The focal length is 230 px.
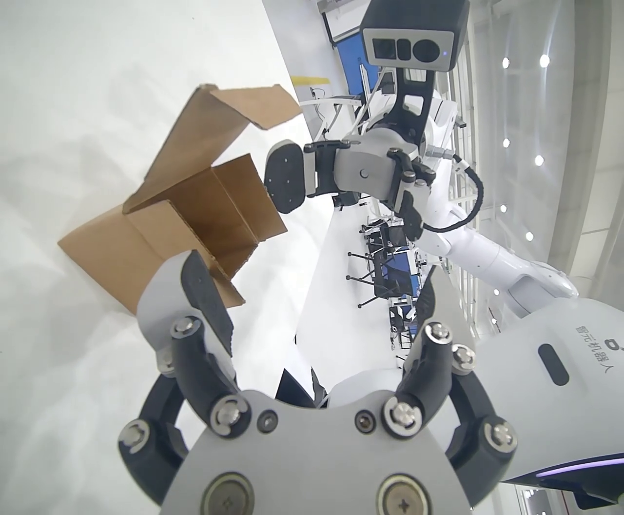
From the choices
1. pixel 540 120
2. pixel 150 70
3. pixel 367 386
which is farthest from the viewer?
pixel 540 120

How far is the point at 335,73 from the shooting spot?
14.358 feet

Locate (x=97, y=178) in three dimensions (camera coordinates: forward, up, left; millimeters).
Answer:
(169, 61, 170)

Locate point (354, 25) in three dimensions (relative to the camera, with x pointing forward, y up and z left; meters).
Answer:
(4.315, 4.564, -0.696)

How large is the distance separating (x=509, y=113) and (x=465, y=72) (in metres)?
1.210

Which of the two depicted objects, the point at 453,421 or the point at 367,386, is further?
the point at 367,386

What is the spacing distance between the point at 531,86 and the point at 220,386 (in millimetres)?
6027

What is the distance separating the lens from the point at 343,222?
3.408 metres

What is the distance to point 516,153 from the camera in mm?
4544

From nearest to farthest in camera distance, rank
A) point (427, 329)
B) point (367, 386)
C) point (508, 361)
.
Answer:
point (427, 329) < point (508, 361) < point (367, 386)

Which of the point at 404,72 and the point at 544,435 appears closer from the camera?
the point at 404,72

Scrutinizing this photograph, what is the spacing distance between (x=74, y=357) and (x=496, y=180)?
22.530 ft

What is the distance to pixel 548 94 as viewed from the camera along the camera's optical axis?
3.428 meters

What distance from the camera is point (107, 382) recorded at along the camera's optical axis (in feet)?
0.501

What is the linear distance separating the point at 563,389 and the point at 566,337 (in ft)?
0.253

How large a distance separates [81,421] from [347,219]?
3603mm

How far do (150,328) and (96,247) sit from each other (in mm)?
100

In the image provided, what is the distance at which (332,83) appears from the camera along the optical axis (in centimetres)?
407.2

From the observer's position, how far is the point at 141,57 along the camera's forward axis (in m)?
0.215

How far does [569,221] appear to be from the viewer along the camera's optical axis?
3.912m

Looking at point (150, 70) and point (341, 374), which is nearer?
point (150, 70)

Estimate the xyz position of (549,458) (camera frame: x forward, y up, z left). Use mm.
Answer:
(273, -276, -316)

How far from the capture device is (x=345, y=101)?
220.1 cm
